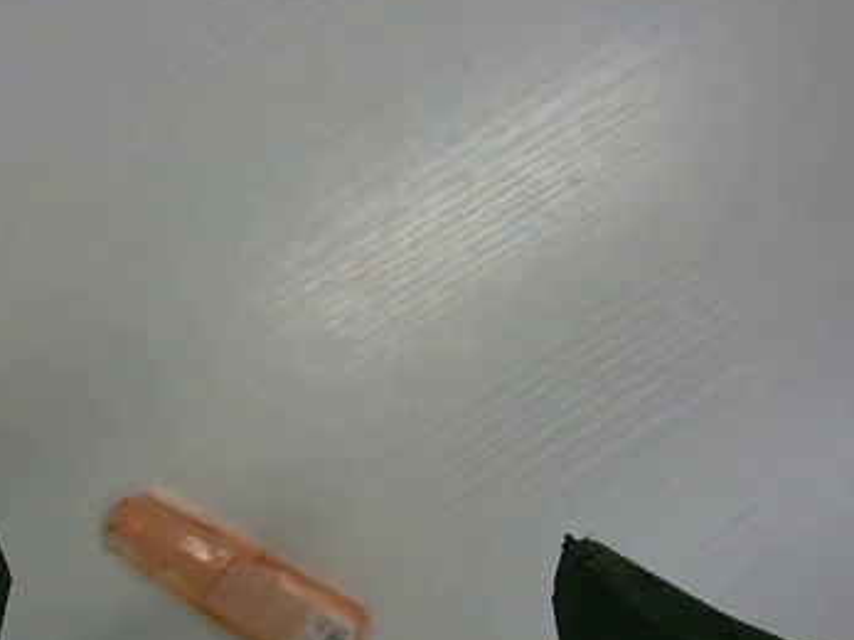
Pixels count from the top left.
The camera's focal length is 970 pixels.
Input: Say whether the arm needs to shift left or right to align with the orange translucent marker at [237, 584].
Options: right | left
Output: left
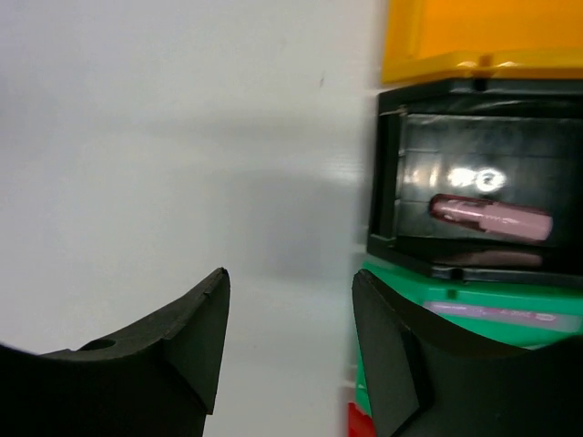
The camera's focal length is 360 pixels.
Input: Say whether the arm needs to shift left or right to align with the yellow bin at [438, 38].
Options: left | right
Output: right
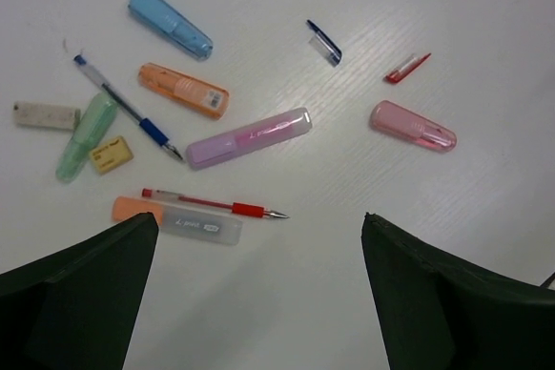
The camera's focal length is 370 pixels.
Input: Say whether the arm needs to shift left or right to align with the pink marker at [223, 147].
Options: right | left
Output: left
